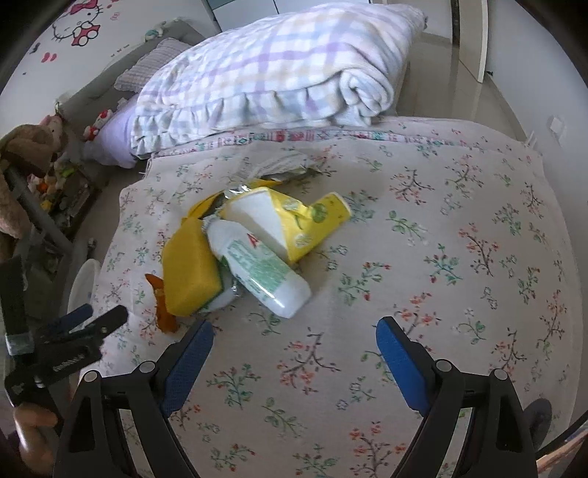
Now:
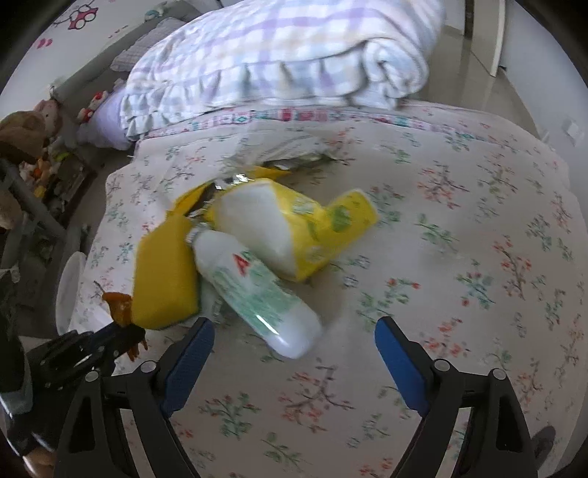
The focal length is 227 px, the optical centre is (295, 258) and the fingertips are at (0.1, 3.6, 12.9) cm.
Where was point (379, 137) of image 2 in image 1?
[357, 151]
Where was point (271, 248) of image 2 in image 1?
[268, 239]
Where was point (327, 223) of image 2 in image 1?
[309, 216]
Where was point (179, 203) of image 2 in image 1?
[193, 211]
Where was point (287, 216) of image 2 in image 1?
[279, 212]
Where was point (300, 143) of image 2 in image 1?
[291, 160]
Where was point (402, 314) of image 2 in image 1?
[377, 290]
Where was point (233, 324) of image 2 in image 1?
[238, 306]
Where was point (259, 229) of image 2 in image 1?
[260, 225]
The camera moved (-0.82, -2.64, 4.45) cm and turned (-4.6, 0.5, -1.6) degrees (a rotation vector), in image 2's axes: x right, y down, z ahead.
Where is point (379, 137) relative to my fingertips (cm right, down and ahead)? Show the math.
Same point in image 1: (357, 151)
Lens distortion: too large to triangulate
Estimated depth ≈ 20.7 cm
Right of the camera ≈ 9.1 cm
Down from the camera ≈ -13.0 cm
From the fingertips = (right, down, depth) − fingertips = (9.1, -13.0, 20.7) − (0.1, 3.6, 12.9) = (9.0, -16.6, 7.8) cm
Between the fingers? no
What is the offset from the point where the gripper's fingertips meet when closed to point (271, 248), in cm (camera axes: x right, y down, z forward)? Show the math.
Same point in image 1: (268, 239)
Lens distortion: small
Corrected for the turn = (268, 239) rotated by (4.6, -0.5, 1.6) degrees = (267, 220)
Parallax in y = 220 − 248 = -28 px
Pixels from centre = 220 − 258 = -38 px
Depth = (focal length × move down − pixels from centre × move ahead) / parallax = (227 × (-2.64) − (-38) × 4.45) / (-28) = (-599.28 − (-169.1)) / (-28) = -430.18 / (-28) = 15.4 cm
Right of the camera = (x − centre x) × depth / focal length = (271 − 295) × 15.4 / 227 = -1.6 cm
Down from the camera = (y − centre y) × depth / focal length = (248 − 258) × 15.4 / 227 = -0.7 cm
From the fingertips = (right, down, depth) − fingertips = (-1.6, -0.7, 15.4) − (0.1, 3.6, 12.9) = (-1.7, -4.3, 2.5) cm
Between the fingers? no
